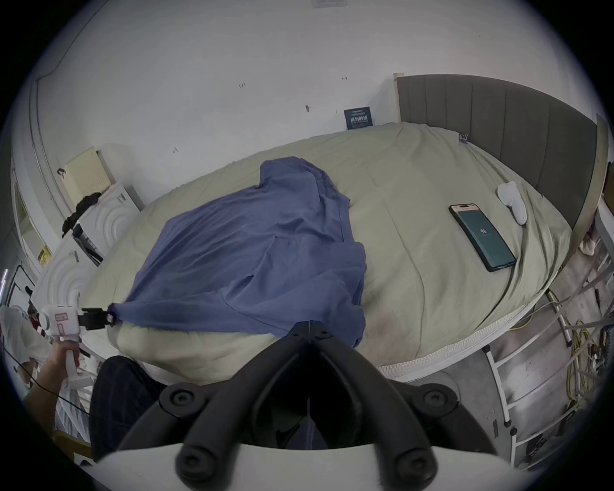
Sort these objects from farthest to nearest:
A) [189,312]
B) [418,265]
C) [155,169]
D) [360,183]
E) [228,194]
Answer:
[155,169] > [228,194] > [360,183] > [189,312] > [418,265]

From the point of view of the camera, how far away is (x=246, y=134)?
101.7 cm

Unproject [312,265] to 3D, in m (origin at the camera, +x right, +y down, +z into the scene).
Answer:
(0.008, 0.028, 0.253)

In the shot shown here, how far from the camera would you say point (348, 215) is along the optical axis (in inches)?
13.69

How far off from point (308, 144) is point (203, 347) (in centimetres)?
91.9

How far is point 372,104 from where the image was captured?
3.001 ft

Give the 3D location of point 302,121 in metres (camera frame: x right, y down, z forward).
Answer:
(-0.030, -0.782, 0.997)

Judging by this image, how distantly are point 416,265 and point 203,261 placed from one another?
1.332 ft

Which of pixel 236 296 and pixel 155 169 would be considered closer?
pixel 236 296

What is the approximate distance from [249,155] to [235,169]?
1.128 feet

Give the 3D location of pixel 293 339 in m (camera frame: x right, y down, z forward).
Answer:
(-0.007, 0.048, 0.086)

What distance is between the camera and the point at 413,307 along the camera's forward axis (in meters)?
0.20

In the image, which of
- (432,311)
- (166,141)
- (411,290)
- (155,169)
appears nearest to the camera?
(432,311)

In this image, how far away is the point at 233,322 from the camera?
23.7cm

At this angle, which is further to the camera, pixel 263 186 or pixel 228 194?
pixel 228 194

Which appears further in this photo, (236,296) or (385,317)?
(236,296)

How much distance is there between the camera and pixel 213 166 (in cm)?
113.8

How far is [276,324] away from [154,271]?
406mm

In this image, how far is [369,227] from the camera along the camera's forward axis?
319 millimetres

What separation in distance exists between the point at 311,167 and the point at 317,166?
71 mm

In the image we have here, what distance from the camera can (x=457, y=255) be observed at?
229mm

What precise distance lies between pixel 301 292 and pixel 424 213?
0.922 ft

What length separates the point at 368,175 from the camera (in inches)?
17.66
